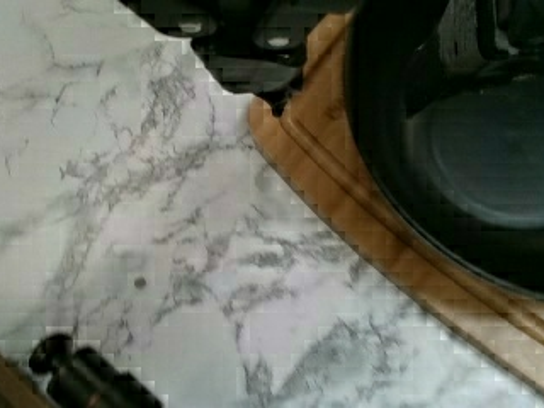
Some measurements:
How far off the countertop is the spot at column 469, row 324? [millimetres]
17
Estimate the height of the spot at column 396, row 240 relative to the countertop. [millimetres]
18
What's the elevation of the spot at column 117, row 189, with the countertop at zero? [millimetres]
0
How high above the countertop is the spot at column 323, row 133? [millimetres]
18
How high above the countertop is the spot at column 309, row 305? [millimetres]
0
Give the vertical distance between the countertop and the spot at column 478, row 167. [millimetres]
19
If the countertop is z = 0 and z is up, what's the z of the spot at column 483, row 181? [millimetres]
18
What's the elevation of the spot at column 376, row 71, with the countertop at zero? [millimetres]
58
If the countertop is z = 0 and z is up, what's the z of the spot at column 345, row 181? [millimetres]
18
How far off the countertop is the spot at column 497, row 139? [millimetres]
18
